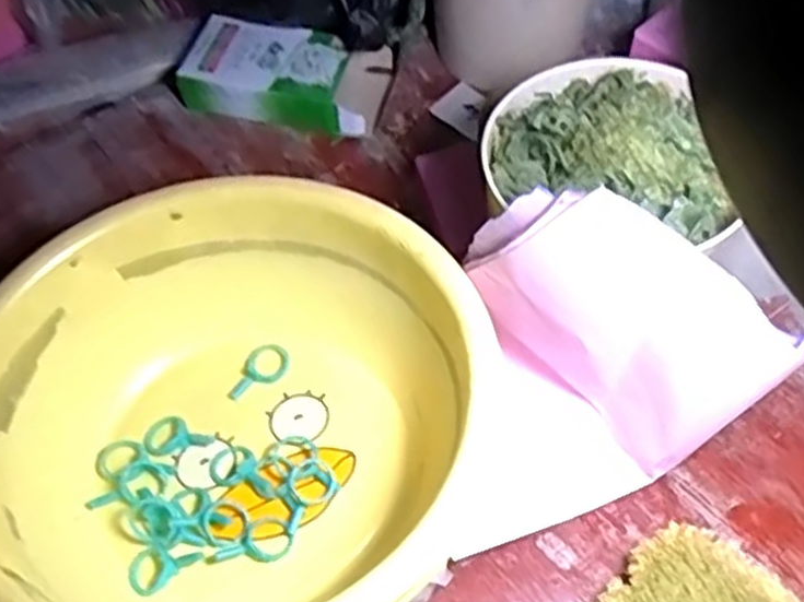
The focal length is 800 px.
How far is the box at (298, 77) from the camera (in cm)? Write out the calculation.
Edges: (182, 58), (386, 97)
Physical size: about 13.2 cm
Apparent size = sqrt((386 - 182)^2 + (97 - 58)^2) = 208 px
Distance = focal length * physical size / apparent size = 800 * 13.2 / 208 = 50.8 cm
